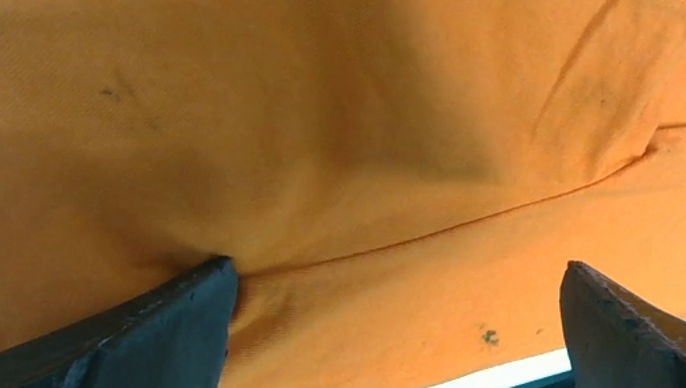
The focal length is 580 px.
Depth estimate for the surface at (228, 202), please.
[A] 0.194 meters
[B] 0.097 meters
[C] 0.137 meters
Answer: [C]
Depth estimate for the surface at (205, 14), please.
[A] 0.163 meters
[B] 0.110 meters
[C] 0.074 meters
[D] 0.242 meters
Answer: [B]
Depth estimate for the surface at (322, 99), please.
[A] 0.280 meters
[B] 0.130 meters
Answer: [B]
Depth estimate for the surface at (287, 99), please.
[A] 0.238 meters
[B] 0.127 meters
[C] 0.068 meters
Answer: [B]
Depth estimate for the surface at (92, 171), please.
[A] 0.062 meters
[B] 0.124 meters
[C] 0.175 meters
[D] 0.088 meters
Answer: [B]
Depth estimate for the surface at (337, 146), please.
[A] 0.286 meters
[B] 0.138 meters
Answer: [B]
